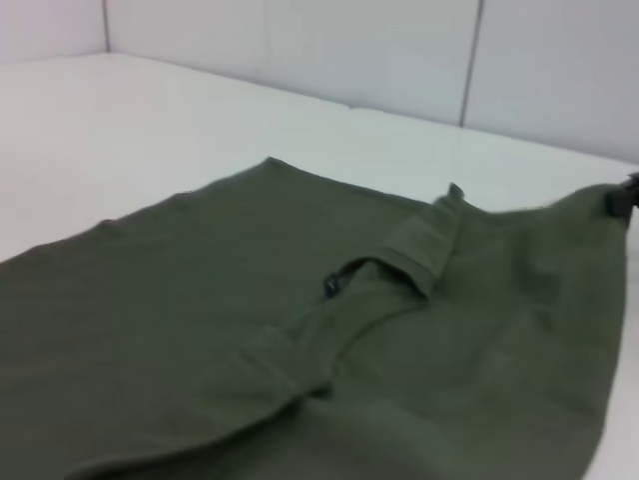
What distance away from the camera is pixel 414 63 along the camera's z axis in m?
0.981

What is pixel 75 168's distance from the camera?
0.678 m

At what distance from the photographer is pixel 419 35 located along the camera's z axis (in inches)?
37.79

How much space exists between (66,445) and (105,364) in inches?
2.88

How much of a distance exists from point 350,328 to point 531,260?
0.175 m

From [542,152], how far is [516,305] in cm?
48.4

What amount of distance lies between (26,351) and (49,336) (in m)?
0.019

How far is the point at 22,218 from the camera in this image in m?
0.553

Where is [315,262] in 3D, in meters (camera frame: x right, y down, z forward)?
(0.002, 0.015, 0.509)

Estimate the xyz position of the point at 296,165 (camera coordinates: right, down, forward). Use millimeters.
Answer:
(-21, -96, 745)

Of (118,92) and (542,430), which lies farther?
(118,92)

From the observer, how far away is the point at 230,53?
3.818 ft

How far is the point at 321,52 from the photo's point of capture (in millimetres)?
1061

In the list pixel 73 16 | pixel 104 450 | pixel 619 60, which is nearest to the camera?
pixel 104 450

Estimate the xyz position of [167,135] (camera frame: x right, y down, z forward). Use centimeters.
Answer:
(-19.4, -14.5, 81.3)

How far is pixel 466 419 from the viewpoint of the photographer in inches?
13.51

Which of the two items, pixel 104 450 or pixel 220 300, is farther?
pixel 220 300

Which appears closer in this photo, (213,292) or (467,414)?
(467,414)

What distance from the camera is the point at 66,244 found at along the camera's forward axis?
50.9 centimetres

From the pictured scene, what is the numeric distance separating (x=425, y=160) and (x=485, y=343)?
0.430m

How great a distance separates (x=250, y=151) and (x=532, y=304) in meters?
0.443

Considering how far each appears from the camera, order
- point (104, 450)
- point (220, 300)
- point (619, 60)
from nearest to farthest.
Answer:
point (104, 450) < point (220, 300) < point (619, 60)

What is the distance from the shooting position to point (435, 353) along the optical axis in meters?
0.397
